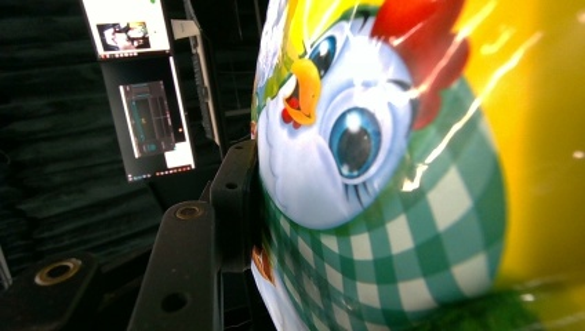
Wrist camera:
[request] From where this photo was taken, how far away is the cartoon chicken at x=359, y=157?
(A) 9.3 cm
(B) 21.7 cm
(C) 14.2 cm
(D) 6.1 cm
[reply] (D)
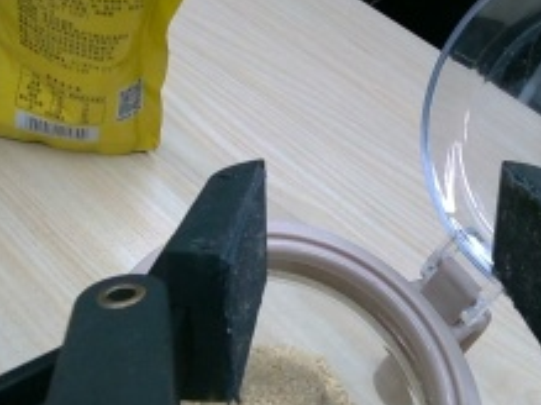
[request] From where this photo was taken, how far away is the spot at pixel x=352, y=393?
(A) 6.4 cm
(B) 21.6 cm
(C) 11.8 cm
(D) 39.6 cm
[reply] (B)
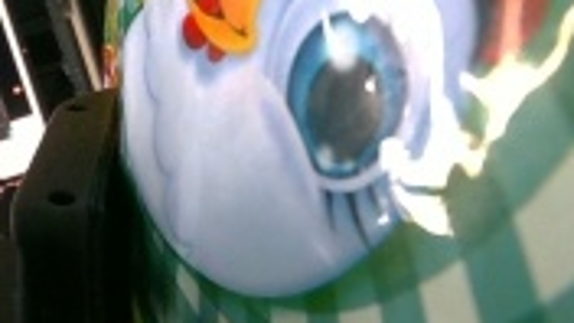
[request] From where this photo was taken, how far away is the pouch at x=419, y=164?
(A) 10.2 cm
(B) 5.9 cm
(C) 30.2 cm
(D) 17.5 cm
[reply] (B)
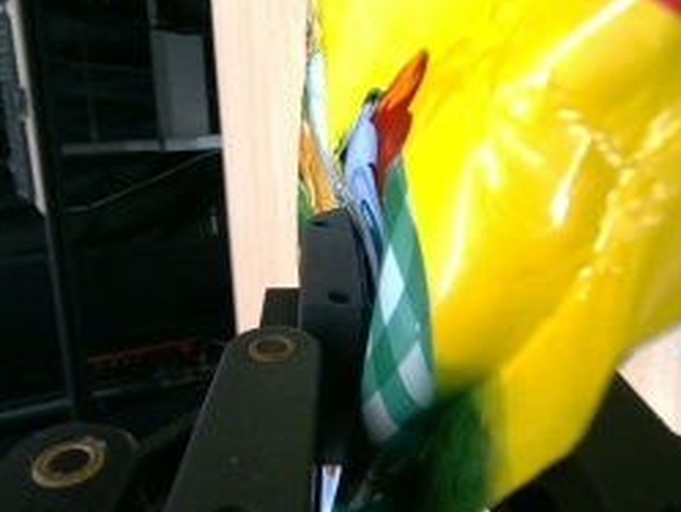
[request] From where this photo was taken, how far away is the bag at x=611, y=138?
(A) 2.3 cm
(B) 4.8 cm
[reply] (B)
